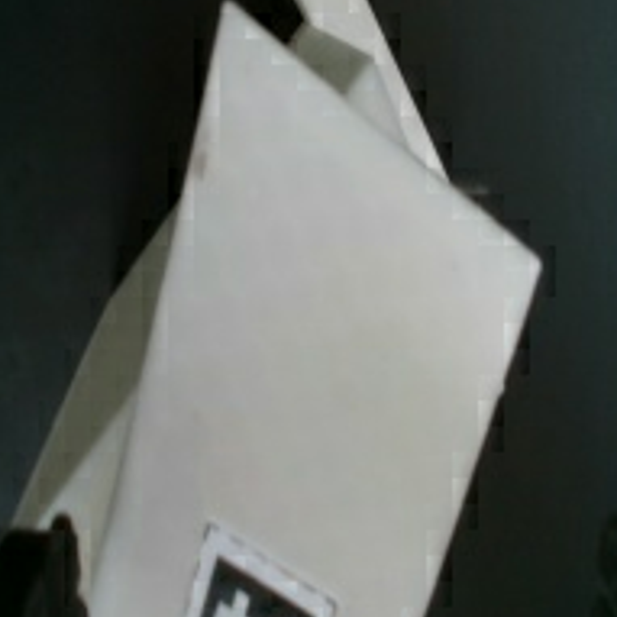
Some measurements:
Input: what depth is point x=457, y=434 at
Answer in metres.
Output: roughly 0.091 m
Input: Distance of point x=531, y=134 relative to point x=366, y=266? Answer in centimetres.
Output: roughly 20.9 cm
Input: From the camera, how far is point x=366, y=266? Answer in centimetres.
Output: roughly 8.4 cm
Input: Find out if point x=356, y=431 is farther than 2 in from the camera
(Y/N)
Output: Y
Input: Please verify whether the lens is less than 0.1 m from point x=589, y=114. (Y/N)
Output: N
